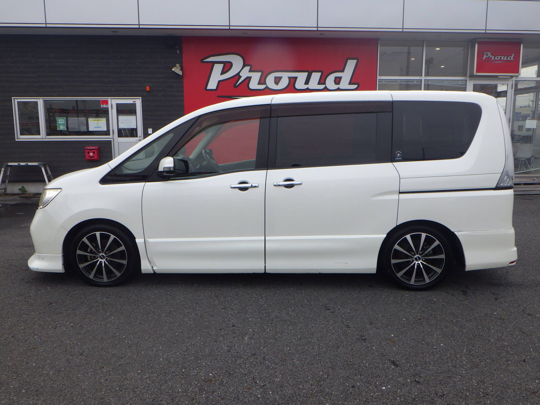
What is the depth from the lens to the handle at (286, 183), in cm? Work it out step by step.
Edge pixels: (273, 184), (302, 183)
Physical span parallel to the image plane ≈ 25.4 cm
Span in the image = √((302 - 273)² + (184 - 183)²) = 29 px
Focal length ≈ 440 px
Depth = focal length × physical span / span in the image = 440 × 25.4 / 29 = 385.4 cm
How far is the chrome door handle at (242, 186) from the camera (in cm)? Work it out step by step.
Edge pixels: (230, 186), (258, 185)
Physical span parallel to the image plane ≈ 25.0 cm
Span in the image = √((258 - 230)² + (186 - 185)²) = 28 px
Depth = focal length × physical span / span in the image = 440 × 25.0 / 28 = 392.9 cm
